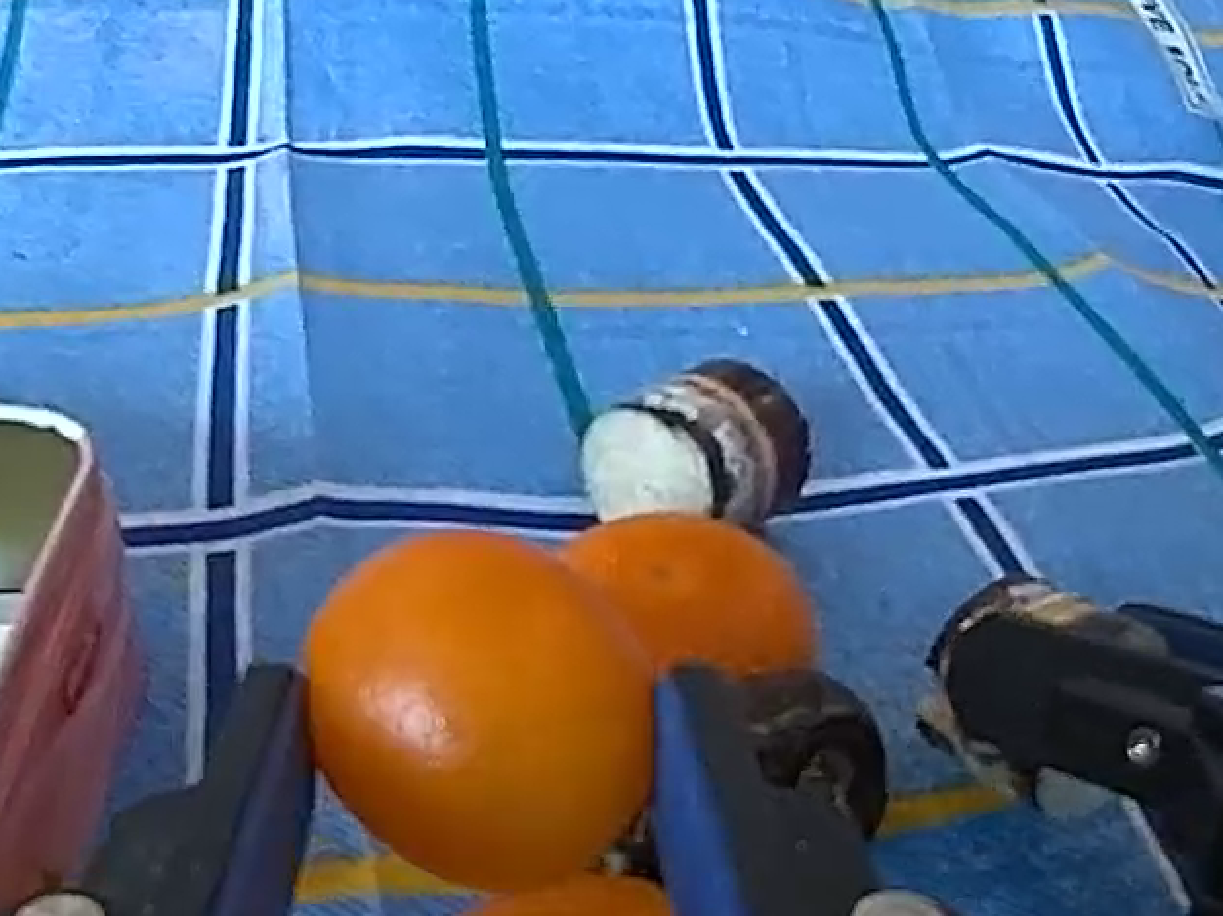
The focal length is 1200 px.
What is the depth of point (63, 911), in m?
0.078
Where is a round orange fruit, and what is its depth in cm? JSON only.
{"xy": [475, 686], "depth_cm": 11.0}
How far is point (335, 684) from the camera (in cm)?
11.4
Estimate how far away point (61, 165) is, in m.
0.332
